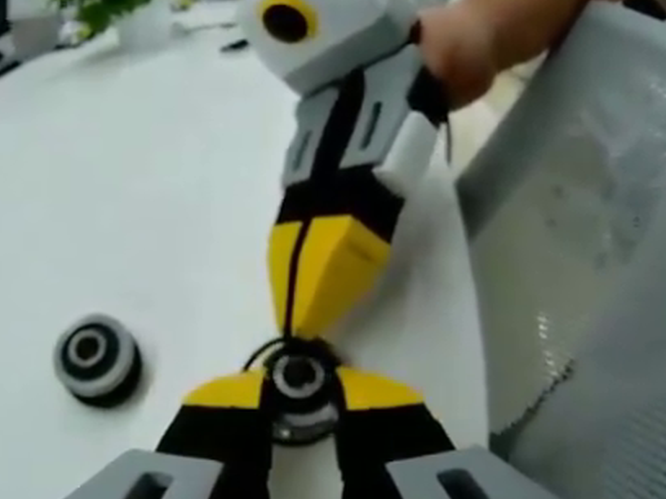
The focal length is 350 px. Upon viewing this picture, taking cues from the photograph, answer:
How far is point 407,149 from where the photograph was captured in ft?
0.41

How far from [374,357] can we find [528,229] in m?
0.14

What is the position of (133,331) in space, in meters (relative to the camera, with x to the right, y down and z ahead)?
(-0.099, 0.045, 0.152)

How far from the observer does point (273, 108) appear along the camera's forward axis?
0.35 meters

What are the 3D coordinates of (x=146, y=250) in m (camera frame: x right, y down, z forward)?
(-0.114, 0.003, 0.192)

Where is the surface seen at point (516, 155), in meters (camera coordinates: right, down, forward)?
(0.140, -0.066, 0.229)

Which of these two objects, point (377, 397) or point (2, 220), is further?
point (2, 220)

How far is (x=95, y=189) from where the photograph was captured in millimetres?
230

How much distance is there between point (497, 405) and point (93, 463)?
0.21 meters

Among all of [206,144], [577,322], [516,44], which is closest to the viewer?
[577,322]

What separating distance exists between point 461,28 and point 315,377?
7.84 inches

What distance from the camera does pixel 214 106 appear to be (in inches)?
13.67

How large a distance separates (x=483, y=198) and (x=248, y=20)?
0.698ft

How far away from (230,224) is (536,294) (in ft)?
0.66

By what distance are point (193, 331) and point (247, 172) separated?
0.467 feet

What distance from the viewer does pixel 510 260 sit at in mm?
225

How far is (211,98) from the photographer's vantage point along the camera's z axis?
36.4 cm

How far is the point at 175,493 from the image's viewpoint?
0.05 meters

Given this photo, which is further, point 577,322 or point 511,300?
point 511,300

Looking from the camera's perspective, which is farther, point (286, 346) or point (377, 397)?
point (286, 346)

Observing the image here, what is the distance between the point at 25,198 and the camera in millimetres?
215

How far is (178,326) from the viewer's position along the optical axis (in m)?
0.16

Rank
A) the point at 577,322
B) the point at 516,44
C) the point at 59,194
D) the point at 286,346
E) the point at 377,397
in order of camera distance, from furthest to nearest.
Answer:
the point at 59,194
the point at 516,44
the point at 577,322
the point at 286,346
the point at 377,397
